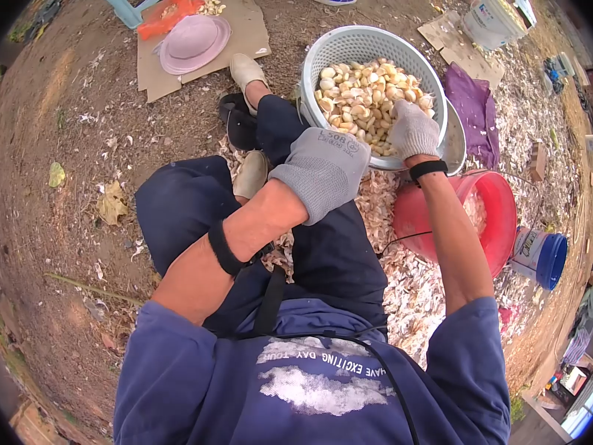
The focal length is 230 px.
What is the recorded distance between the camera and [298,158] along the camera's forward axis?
24.8 cm

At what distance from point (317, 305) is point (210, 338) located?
0.205 metres

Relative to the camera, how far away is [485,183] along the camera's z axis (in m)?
0.528

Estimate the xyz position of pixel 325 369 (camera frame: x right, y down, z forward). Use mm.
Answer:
(34, 170, 226)

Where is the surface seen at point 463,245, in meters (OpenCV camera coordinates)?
(0.240, 0.032, 0.262)

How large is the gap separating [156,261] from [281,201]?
0.204 m

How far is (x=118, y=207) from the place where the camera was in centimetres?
69.7

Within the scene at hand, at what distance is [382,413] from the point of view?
160 millimetres

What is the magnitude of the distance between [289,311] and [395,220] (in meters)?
0.547

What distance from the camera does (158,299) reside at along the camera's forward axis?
0.235 metres

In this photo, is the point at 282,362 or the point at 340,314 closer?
the point at 282,362

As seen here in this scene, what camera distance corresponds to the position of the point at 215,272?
237mm

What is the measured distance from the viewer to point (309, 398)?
0.189m

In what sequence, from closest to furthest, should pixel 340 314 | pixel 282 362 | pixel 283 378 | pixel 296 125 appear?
pixel 283 378, pixel 282 362, pixel 340 314, pixel 296 125

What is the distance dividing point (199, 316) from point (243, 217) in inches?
5.41

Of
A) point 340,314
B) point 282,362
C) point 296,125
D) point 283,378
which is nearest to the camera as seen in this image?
point 283,378

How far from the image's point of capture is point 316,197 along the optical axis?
23.3 centimetres

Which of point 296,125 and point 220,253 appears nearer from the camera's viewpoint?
point 220,253

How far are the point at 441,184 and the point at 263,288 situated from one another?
35.3cm

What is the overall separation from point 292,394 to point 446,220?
1.027 feet

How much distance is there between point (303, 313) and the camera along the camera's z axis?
37.2 cm

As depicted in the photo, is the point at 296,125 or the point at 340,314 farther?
the point at 296,125

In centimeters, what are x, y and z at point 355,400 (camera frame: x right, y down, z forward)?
(6.3, 19.0, 18.4)
